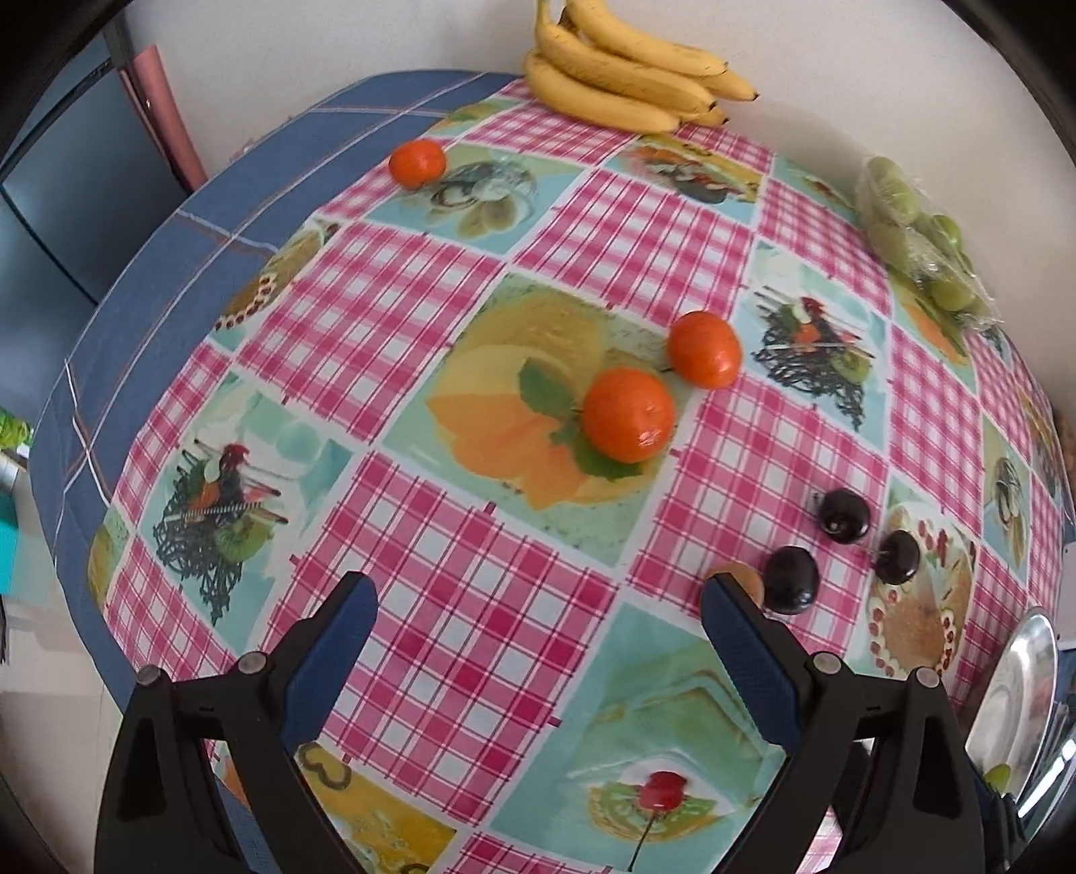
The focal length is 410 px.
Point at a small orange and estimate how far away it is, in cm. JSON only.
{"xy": [629, 411], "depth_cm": 15.0}
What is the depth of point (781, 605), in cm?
13.8
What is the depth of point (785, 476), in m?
0.17
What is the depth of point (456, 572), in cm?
15.8
